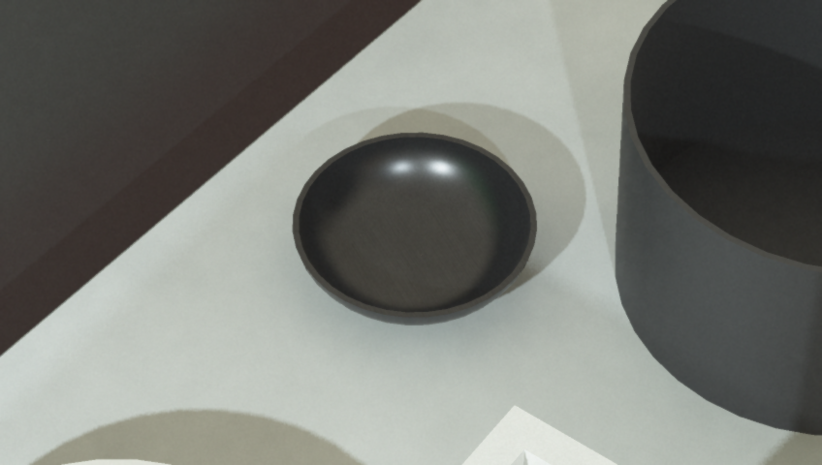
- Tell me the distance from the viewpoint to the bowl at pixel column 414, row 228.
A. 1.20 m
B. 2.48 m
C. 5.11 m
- A
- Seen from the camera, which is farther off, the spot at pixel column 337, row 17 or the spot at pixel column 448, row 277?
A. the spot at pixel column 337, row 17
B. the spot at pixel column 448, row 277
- A
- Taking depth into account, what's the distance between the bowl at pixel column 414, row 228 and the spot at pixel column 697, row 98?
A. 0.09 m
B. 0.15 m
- B
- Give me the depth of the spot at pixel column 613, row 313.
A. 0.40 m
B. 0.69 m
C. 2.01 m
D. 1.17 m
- D
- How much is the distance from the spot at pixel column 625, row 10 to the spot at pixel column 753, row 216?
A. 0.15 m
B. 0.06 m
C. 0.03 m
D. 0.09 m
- A
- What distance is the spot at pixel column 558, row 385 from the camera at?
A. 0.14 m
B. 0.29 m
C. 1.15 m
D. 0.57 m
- C
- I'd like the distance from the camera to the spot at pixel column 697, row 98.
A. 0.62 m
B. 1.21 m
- B
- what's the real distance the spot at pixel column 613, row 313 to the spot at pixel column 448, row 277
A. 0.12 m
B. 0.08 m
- B
